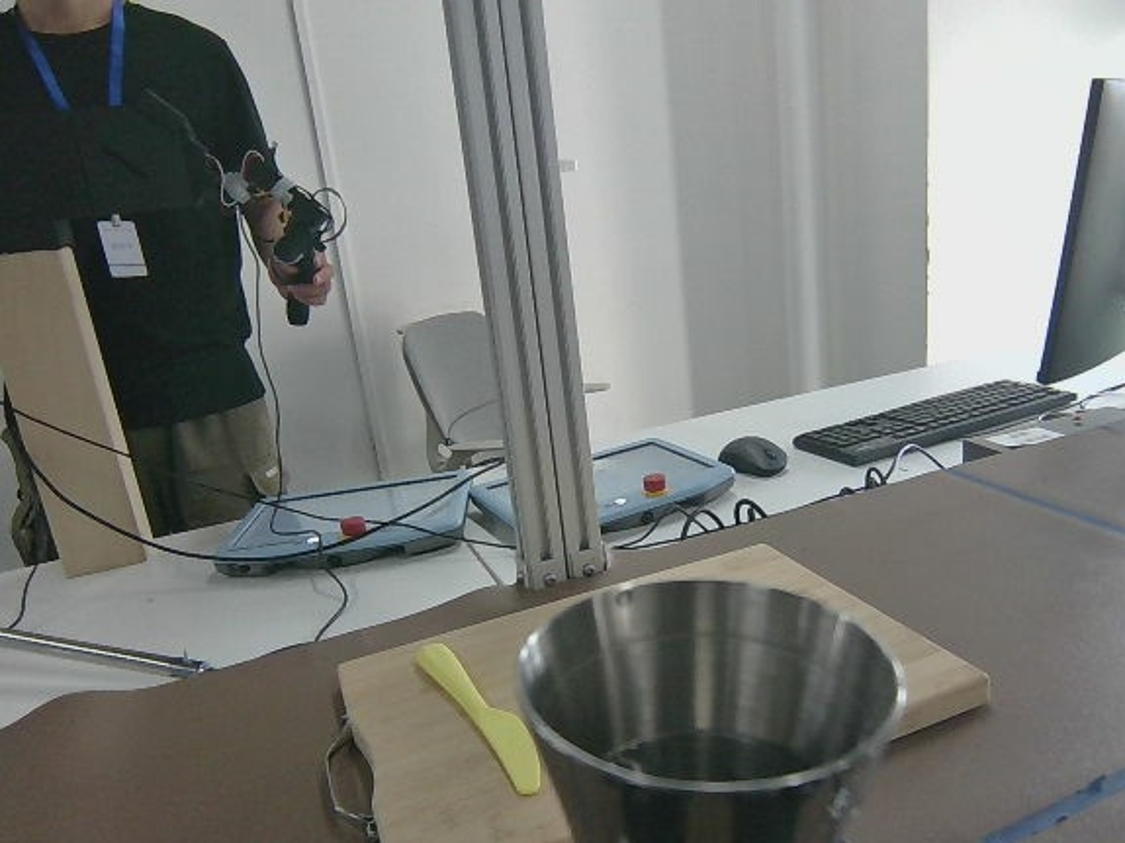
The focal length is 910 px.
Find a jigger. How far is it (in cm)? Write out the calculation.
Location: (719, 802)
Edge pixels: (544, 759), (873, 759)
Span in pixels = 873 - 544 = 329 px
True span ≈ 6.4 cm
Distance = focal length × true span / span in pixels = 910 × 6.4 / 329 = 17.7 cm
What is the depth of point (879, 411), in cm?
147.3
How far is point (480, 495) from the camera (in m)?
1.180
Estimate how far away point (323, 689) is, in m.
0.601
